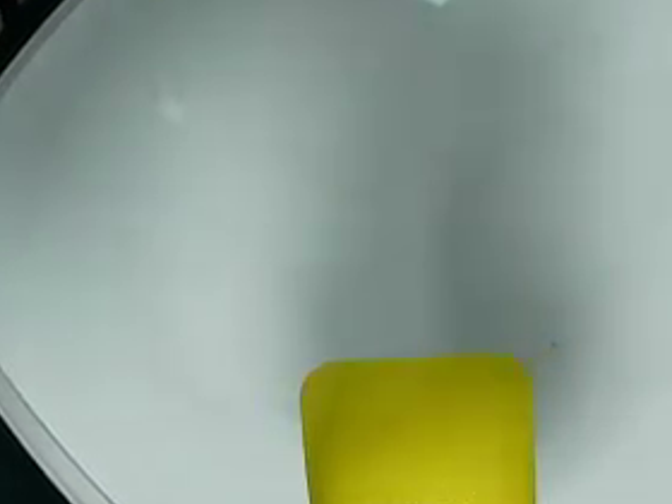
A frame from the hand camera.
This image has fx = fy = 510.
Q: how far the point at (174, 126) from the point at (464, 241)
Measure in cm. Round it.
A: Around 13 cm.
Q: What is the true 3D distance from the point at (627, 342) to the eraser seen at (414, 457), in cm? Round it.
A: 11 cm
Q: How far does the eraser seen at (414, 457) lie from the point of view of this shot, in cm? Round it.
A: The depth is 9 cm.
Q: Could you tell me how far apart the point at (274, 414) and the point at (382, 279) really are, in cm? Round it.
A: Looks like 6 cm.
Q: What's the camera depth reading for the point at (382, 279), in cm? Round it.
A: 18 cm.
Q: Which has the larger depth value, the point at (174, 126) or the point at (274, 414)?
A: The farther one is the point at (174, 126).
